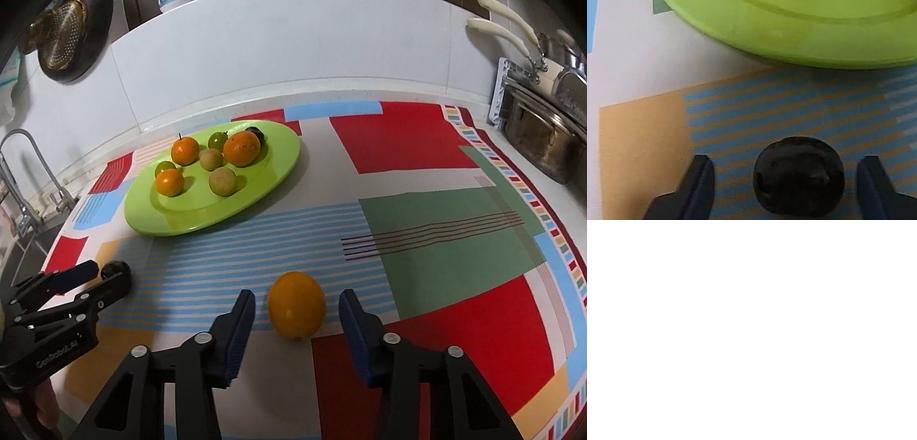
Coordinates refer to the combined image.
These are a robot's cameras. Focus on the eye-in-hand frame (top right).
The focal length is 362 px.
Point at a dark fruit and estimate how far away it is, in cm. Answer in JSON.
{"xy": [799, 183], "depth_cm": 10.9}
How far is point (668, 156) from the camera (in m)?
0.137
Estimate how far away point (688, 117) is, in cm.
14.8
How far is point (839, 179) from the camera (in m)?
0.113
